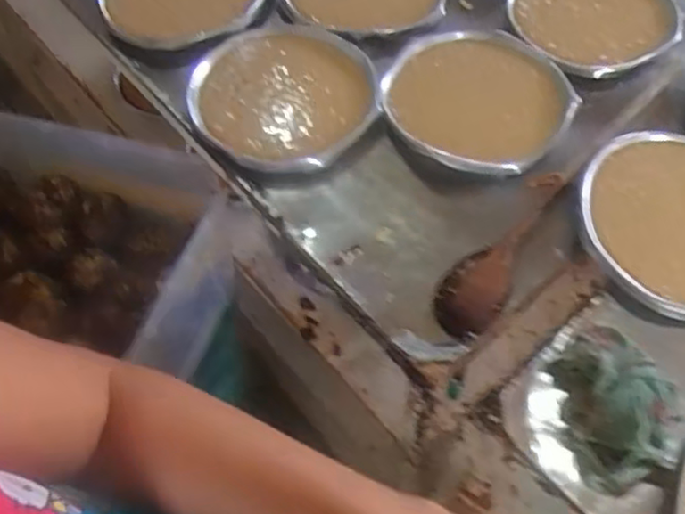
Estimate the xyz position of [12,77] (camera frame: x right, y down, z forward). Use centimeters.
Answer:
(-89.3, -49.2, 188.6)

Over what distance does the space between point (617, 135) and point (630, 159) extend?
3.4 centimetres

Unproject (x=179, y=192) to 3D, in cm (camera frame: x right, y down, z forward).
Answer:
(-19.7, -7.9, 83.7)

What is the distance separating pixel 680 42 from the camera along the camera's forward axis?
745 millimetres

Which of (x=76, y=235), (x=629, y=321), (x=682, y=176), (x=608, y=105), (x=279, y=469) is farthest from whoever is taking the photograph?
(x=76, y=235)

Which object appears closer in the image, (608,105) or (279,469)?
(279,469)

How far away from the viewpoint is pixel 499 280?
1.937 ft

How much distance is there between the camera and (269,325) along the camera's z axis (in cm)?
115.1

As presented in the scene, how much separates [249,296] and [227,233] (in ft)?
0.66

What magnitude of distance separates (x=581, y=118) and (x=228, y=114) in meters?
0.38

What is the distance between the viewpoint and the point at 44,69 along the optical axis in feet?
4.99

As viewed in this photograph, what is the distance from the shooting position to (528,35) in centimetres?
76.6

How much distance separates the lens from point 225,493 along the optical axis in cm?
37.9

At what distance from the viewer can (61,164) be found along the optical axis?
0.89 metres

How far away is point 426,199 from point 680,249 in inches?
9.75

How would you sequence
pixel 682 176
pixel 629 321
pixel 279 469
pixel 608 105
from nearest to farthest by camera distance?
pixel 279 469, pixel 629 321, pixel 682 176, pixel 608 105

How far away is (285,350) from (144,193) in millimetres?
397

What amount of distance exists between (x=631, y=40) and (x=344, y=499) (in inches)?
25.10

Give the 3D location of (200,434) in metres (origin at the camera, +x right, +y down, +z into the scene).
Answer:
(-0.079, 0.099, 0.390)

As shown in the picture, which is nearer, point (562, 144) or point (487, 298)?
point (487, 298)

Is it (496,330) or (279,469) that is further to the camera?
(496,330)

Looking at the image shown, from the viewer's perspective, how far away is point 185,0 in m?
0.89

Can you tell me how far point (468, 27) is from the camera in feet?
2.51
